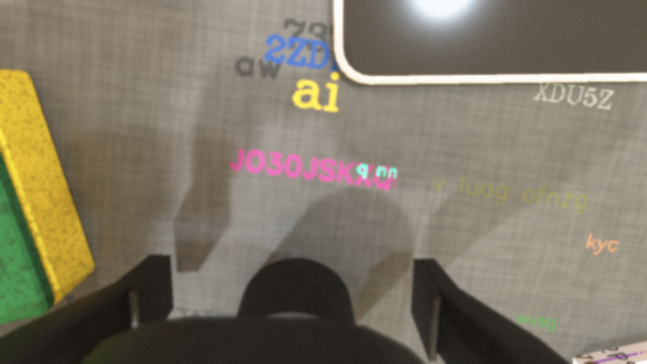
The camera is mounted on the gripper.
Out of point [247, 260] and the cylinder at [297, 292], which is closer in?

cylinder at [297, 292]

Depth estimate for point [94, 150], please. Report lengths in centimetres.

15.0

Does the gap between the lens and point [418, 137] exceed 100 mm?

Yes.

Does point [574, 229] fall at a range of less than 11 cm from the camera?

No.

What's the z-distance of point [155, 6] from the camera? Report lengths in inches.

5.5

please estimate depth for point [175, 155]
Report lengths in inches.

5.9

